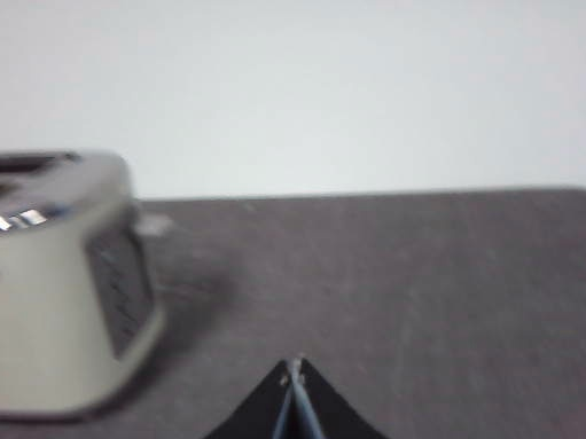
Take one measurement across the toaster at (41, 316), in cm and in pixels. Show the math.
True size ≈ 21.1 cm
Edges: (41, 151), (41, 417)
Size in pixels = 417 − 151 = 266 px
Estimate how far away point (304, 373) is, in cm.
12.0
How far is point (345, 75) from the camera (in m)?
0.72
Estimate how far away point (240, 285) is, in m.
0.58
